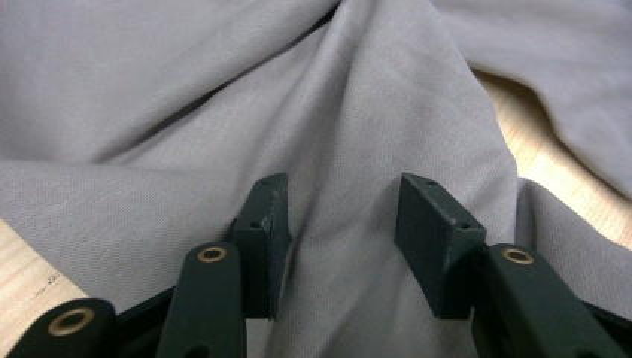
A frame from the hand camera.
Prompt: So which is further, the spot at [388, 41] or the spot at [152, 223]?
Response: the spot at [388, 41]

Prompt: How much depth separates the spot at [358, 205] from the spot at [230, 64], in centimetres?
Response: 2.3 cm

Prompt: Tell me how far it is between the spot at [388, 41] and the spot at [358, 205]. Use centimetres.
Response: 6.8 cm

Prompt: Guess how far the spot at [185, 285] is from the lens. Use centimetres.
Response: 5.9 cm

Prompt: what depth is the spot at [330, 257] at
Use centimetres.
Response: 8.8 cm

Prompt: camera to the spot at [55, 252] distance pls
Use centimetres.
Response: 8.7 cm

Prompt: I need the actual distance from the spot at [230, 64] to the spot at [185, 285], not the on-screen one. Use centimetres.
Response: 8.4 cm

